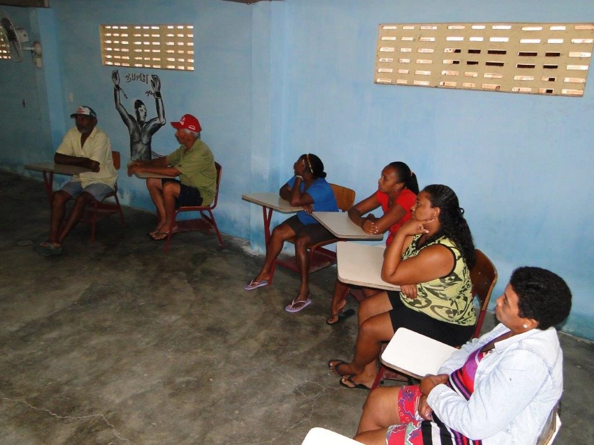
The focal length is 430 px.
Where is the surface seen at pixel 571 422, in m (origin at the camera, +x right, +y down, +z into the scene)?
(1.61, 1.17, 2.51)

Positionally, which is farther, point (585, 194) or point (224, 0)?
point (224, 0)

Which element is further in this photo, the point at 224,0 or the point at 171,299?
the point at 224,0

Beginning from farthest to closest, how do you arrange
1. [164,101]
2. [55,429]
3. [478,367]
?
[164,101]
[55,429]
[478,367]

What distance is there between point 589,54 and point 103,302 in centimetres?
406

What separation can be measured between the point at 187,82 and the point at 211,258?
6.82ft

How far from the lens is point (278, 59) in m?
4.12

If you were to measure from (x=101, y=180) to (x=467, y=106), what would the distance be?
3.71 meters

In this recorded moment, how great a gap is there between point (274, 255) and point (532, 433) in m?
2.68

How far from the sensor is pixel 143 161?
5137 mm

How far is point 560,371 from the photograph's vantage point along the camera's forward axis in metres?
1.39

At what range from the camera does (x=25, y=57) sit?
20.5ft

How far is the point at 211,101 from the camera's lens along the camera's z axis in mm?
4809

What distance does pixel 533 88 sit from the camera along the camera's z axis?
3139mm

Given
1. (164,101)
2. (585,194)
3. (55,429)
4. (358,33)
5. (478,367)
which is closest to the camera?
(478,367)

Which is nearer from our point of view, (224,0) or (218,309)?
(218,309)

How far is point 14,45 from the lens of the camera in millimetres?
6188

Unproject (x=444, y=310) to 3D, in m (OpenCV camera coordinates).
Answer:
(0.78, 0.47, 2.28)

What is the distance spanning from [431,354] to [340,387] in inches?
39.2

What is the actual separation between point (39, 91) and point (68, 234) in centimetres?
269

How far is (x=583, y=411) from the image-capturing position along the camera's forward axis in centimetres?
261

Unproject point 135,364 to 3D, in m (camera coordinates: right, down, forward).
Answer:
(-1.06, 0.93, 2.82)

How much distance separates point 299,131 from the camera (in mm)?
4293
